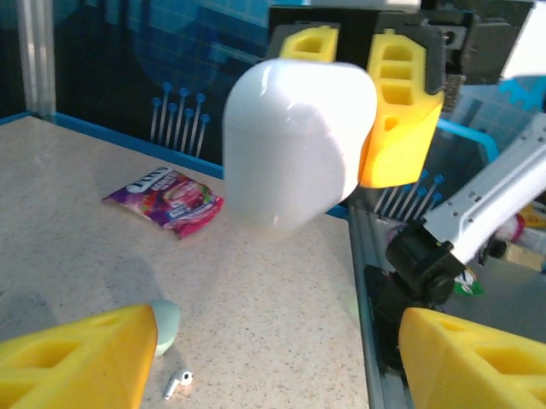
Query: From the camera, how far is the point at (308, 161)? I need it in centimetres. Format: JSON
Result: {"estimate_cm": 7}
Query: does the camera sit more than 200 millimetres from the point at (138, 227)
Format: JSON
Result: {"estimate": true}
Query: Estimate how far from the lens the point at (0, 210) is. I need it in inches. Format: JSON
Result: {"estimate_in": 18}
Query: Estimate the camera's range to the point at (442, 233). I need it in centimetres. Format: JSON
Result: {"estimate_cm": 40}
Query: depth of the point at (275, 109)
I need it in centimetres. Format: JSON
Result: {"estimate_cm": 7}
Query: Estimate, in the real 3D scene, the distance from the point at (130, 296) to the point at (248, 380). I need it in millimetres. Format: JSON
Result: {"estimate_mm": 169}
